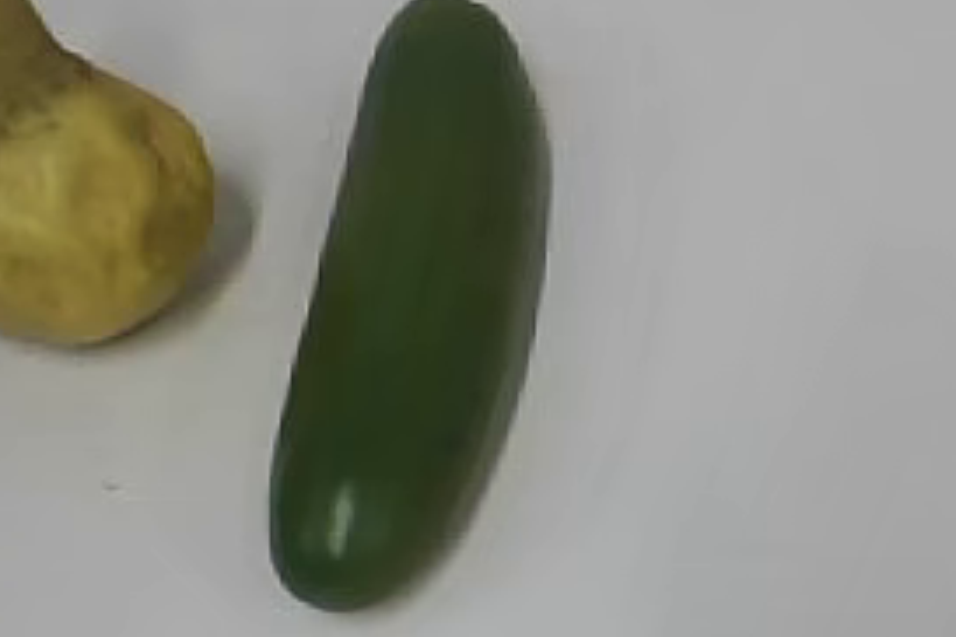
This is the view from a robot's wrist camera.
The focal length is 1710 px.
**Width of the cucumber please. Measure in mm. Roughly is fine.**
about 52 millimetres

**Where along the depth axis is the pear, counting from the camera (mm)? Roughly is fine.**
about 382 millimetres

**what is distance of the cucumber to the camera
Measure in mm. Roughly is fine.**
about 390 millimetres

